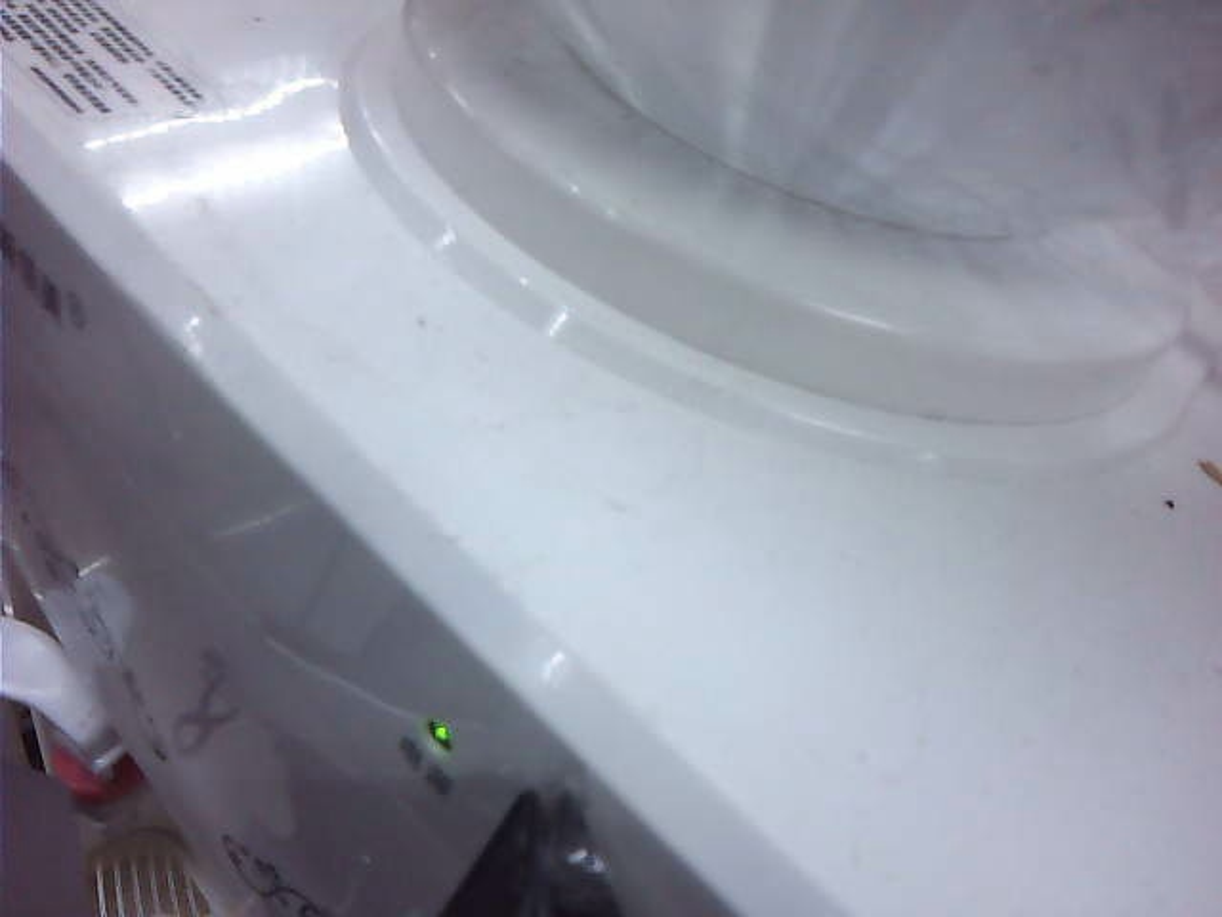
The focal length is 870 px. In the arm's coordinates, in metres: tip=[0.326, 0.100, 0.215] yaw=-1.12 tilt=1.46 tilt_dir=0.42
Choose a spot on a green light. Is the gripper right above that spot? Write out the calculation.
Green light: pixel (436, 730)
Going straight down, the gripper lands at: (540, 793)
Gap right in the image ≈ -0.013 m
Gap up in the image ≈ 0.017 m
Image right, in the arm's axes = (cos(yaw), sin(yaw)) = (cos(-1.12), sin(-1.12)) = (0.436, -0.900)
Image up, in the arm's axes = (-sin(yaw), cos(yaw)) = (0.900, 0.436)
Move = gap right · image right + gap up · image up = -0.013 · (0.436, -0.900) + 0.017 · (0.900, 0.436) = (0.010, 0.019) m
Target = tip + move = (0.326, 0.100) + (0.010, 0.019) = (0.336, 0.119) m
Distance to move = √(0.010² + 0.019²) = 0.021 m
Lined up (within 0.02 m)? 0.021 ≥ 0.02, so no
